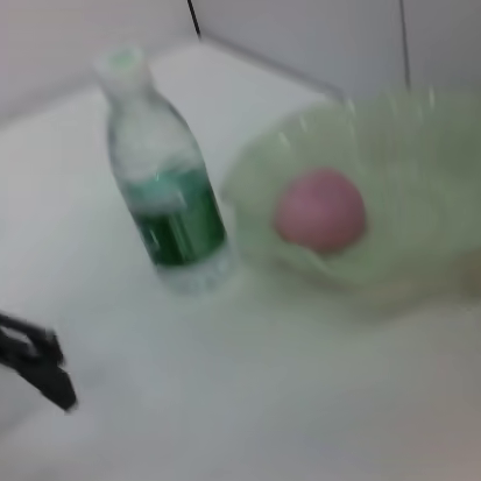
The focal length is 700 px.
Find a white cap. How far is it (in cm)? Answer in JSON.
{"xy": [124, 72], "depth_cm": 40.7}
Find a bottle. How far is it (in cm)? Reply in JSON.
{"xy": [157, 163], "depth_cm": 43.9}
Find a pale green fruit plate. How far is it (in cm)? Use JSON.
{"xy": [439, 163], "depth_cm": 54.3}
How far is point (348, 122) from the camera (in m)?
0.563
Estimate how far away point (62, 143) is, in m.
0.762
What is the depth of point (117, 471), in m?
0.413
